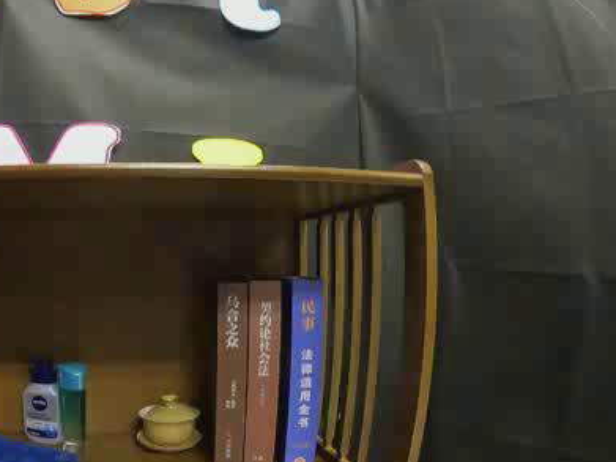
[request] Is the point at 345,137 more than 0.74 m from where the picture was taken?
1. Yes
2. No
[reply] 1. Yes
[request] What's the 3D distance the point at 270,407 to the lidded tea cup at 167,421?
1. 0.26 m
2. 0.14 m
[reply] 2. 0.14 m
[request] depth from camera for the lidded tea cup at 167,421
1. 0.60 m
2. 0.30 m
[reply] 1. 0.60 m
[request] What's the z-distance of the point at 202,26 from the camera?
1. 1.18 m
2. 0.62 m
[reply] 1. 1.18 m
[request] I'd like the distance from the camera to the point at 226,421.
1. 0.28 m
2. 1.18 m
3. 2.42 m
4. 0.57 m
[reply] 4. 0.57 m
